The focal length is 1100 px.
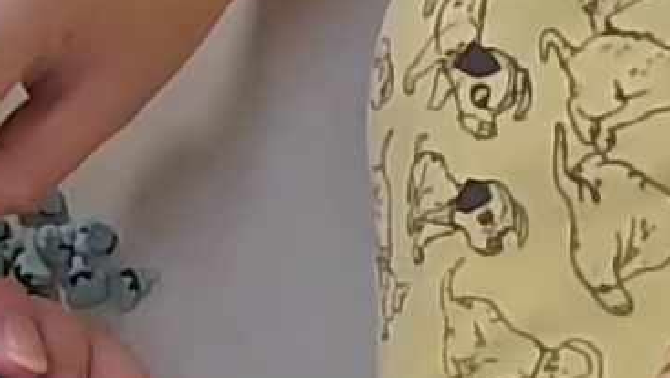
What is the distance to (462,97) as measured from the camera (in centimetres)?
25.8

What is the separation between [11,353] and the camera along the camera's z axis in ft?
0.77

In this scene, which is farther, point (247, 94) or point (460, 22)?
point (247, 94)

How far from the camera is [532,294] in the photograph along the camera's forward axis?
24.0 cm

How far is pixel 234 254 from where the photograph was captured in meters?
0.34

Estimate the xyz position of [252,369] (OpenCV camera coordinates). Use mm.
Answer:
(-24, 54, 325)

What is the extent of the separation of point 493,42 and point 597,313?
0.07 metres

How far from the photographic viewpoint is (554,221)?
238mm

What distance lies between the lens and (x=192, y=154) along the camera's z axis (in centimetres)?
34.2

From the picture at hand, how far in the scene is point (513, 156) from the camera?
0.25 m

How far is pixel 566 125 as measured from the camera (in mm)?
237

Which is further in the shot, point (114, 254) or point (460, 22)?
point (114, 254)

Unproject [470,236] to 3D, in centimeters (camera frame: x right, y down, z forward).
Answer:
(3.0, 1.1, 25.2)

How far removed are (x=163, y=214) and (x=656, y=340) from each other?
165 mm

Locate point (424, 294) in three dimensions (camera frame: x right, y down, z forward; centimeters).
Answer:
(2.1, 2.5, 26.1)

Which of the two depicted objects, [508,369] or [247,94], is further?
[247,94]

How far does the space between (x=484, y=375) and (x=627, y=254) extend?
0.137ft

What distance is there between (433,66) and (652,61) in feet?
0.18

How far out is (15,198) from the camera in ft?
0.80

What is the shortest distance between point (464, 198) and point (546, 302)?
0.03 metres
